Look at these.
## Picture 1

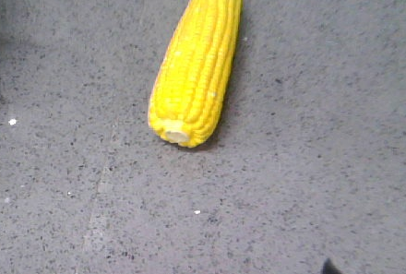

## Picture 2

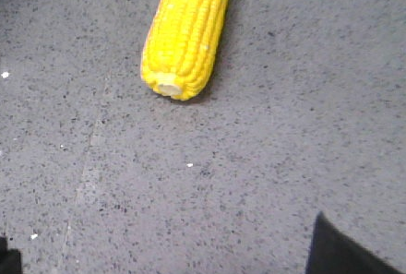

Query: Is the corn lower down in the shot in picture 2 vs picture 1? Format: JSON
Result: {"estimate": "no"}
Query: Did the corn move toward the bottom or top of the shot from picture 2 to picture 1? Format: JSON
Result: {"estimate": "bottom"}
